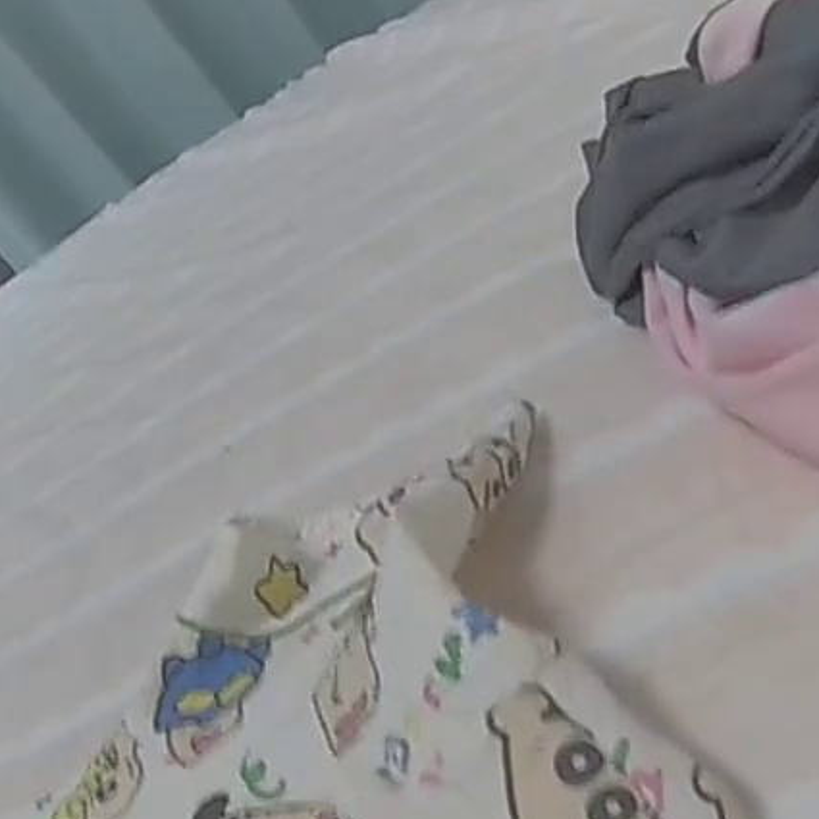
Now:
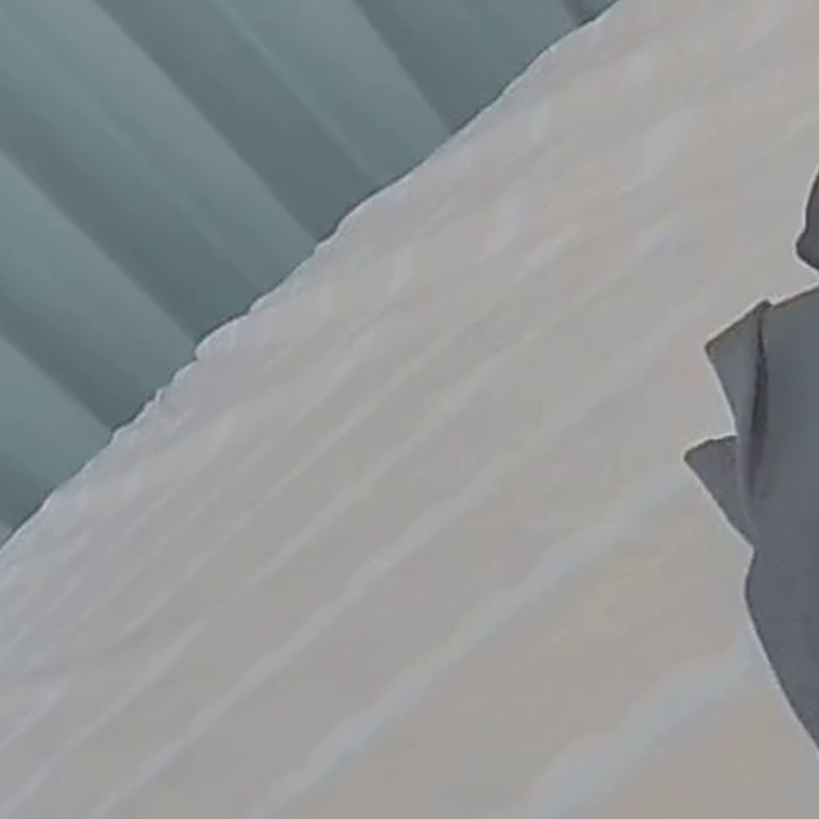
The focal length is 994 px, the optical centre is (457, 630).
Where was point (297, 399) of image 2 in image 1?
[398, 100]
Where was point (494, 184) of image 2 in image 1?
out of view
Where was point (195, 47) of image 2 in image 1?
out of view
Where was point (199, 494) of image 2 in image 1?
[313, 155]
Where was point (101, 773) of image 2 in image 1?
[221, 309]
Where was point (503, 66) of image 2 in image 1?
out of view
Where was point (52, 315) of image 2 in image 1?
[202, 0]
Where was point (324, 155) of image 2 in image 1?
out of view
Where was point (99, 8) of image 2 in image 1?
out of view
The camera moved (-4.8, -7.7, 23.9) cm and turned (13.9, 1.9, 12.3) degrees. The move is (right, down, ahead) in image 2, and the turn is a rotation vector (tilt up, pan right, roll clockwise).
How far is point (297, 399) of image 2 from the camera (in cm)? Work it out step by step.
Same point in image 1: (398, 100)
Lens distortion: too large to triangulate
Depth by eye ≈ 57.9 cm
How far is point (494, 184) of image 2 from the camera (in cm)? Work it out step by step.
Same point in image 1: out of view, so can't triangulate
Depth by eye ≈ 61.2 cm
